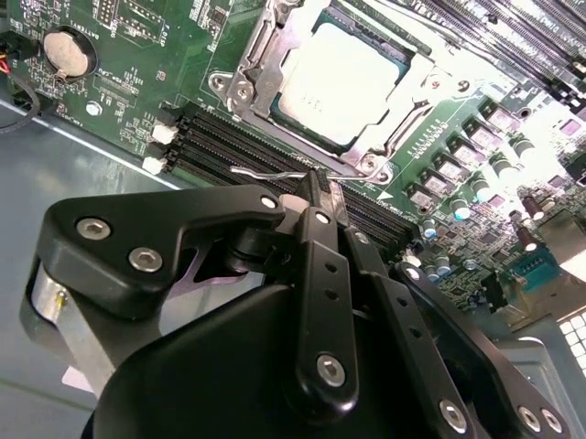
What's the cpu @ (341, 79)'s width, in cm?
Roughly 4.6 cm.

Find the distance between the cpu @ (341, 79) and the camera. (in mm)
Somewhere near 155 mm.

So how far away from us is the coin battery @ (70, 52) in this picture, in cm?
16.4 cm, roughly.

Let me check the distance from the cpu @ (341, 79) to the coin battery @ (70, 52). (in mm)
Approximately 124 mm.

